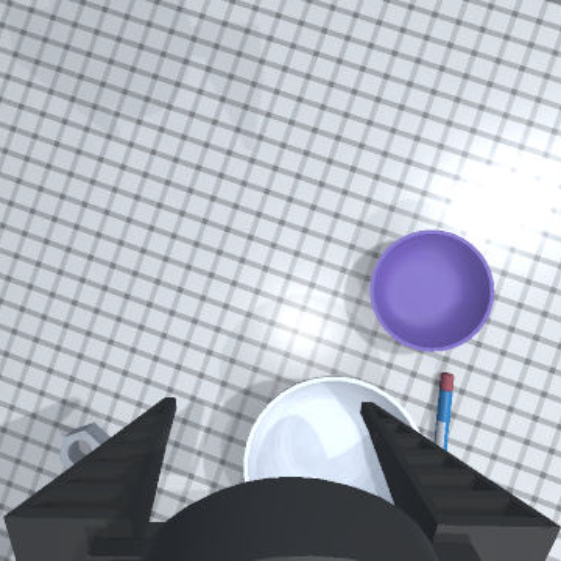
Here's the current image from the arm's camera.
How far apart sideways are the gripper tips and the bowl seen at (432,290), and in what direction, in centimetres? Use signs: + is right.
+14.2
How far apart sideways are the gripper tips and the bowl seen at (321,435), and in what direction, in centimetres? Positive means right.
+5.1
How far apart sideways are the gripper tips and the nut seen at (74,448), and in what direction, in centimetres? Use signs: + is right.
-15.4
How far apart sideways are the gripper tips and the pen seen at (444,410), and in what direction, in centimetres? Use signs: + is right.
+14.8
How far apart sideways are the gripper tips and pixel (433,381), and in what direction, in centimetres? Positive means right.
+14.4
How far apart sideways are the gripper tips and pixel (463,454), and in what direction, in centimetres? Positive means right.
+16.8
